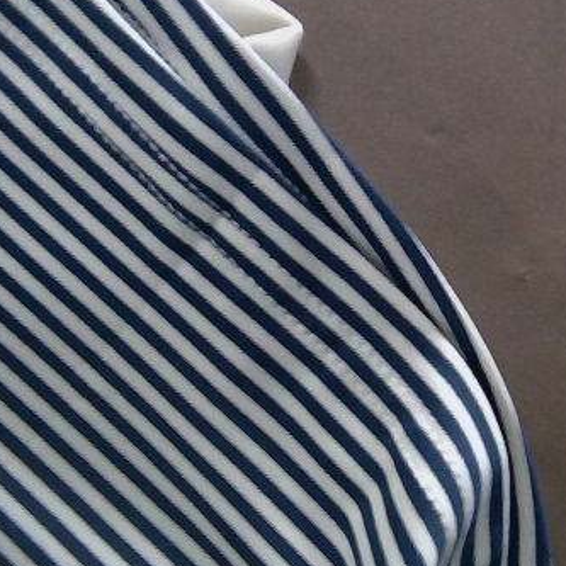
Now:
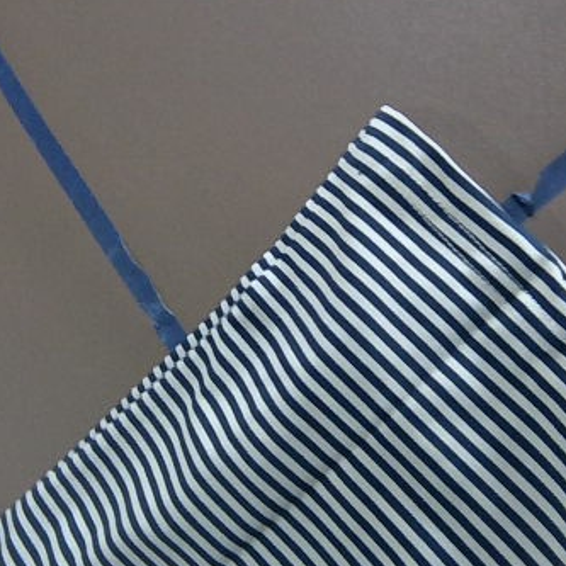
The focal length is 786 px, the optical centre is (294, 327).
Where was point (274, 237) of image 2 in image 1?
out of view
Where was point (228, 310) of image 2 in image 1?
out of view
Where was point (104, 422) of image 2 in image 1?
out of view
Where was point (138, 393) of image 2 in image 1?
out of view
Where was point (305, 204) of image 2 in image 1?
out of view
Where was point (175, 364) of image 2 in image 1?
out of view
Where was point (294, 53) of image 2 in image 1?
out of view
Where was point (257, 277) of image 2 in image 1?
out of view
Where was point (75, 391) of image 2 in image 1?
out of view
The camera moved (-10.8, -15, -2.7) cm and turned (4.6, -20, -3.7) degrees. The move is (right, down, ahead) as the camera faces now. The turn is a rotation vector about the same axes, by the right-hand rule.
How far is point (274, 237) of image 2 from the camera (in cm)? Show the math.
Same point in image 1: out of view, so can't triangulate
Depth by eye: about 28.8 cm
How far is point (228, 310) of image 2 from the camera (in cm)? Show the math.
Same point in image 1: out of view, so can't triangulate
Depth by eye: about 28.3 cm
